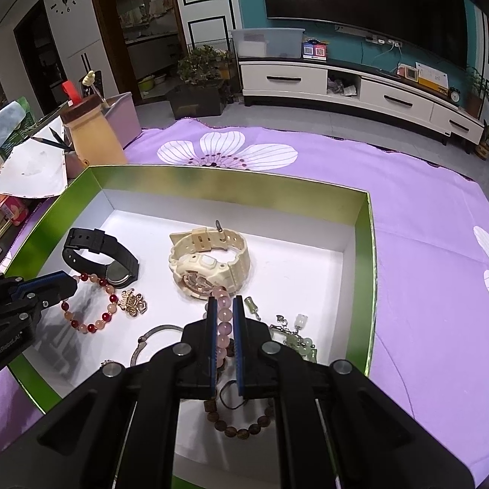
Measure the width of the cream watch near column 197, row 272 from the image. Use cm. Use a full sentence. Side to side, the width of the cream watch near column 197, row 272 is about 5.9 cm.
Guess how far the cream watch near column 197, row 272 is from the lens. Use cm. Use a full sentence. The depth at the cream watch near column 197, row 272 is 15.8 cm.
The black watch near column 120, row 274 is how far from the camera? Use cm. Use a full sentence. The range from the camera to the black watch near column 120, row 274 is 20.4 cm.
